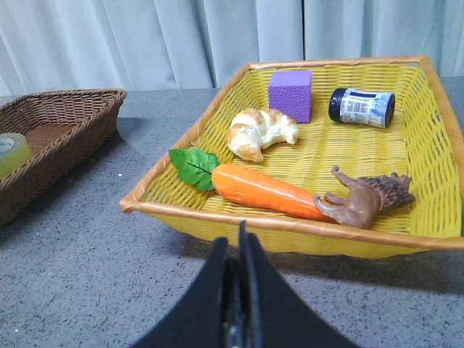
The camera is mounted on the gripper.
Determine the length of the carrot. 0.112 metres.
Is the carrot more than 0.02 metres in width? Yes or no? Yes.
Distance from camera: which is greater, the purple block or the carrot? The purple block.
